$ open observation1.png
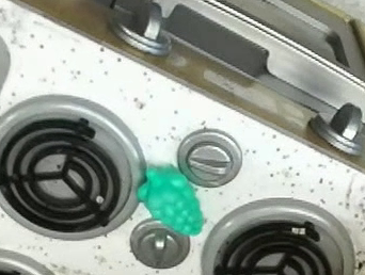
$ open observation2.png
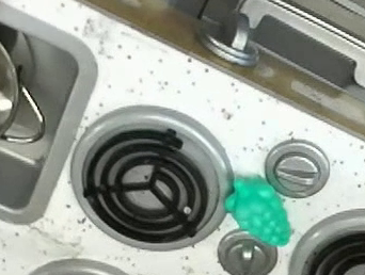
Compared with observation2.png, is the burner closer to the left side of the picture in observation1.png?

yes

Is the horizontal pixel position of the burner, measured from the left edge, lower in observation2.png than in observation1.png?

no

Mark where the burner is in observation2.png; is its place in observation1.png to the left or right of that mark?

left

